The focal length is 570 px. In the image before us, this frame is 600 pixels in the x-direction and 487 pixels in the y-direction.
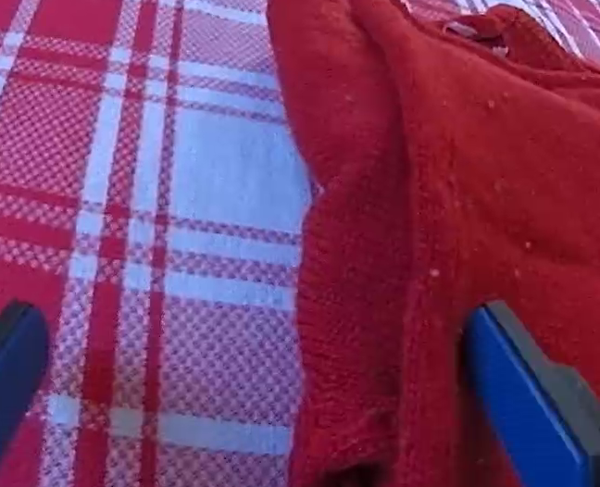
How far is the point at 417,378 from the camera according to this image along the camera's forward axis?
0.339 feet

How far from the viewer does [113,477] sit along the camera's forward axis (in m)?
0.108

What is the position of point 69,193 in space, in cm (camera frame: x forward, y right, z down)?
(14.5, -6.3, -1.2)

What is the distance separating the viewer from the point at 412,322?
0.356 feet

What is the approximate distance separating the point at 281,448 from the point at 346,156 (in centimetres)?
6.9

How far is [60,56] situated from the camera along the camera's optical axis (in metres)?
0.174

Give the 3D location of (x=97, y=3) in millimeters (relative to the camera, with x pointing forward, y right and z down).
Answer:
(195, -78, -92)

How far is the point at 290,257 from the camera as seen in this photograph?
15.5 cm

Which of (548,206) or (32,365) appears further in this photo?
(548,206)

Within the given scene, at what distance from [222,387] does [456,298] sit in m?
0.056

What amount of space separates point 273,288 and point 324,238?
29 mm

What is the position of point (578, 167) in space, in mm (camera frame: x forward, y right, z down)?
(169, 92, -22)

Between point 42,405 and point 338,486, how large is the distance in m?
0.065

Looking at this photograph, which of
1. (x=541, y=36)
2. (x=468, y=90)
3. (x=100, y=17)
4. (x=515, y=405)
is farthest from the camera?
(x=541, y=36)

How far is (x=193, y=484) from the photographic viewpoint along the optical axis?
0.113m

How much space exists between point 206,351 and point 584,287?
10.3cm

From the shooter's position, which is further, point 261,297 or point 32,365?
point 261,297

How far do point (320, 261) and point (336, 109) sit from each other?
0.040 metres

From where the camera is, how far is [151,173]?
0.157 m

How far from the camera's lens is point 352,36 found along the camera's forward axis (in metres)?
0.157

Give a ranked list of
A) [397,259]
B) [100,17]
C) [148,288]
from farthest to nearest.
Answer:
[100,17], [148,288], [397,259]

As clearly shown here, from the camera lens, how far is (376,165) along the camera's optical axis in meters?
0.125
